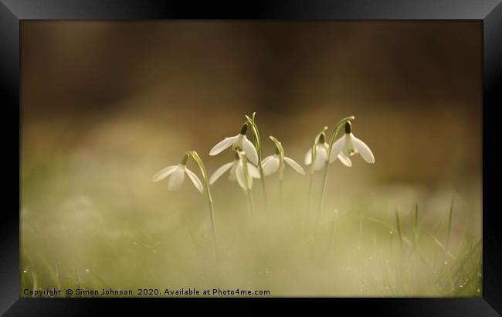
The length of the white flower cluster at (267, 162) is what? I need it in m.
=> 0.151
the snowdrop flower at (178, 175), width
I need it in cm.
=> 3.2
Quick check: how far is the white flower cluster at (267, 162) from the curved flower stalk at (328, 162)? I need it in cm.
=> 4.3
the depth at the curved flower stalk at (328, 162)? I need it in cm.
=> 55.2
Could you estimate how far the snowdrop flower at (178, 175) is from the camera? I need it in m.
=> 0.550
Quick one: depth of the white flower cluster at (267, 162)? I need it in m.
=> 0.552
